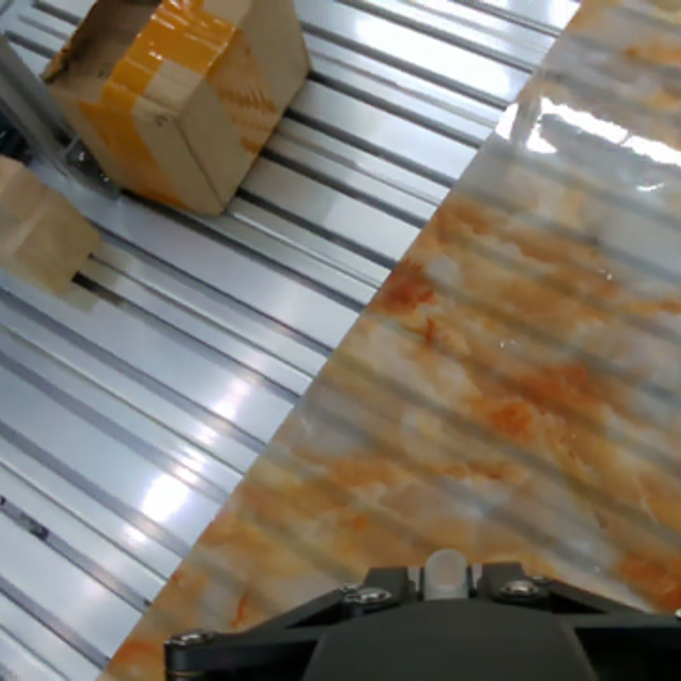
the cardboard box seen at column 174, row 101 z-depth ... 55.8 cm
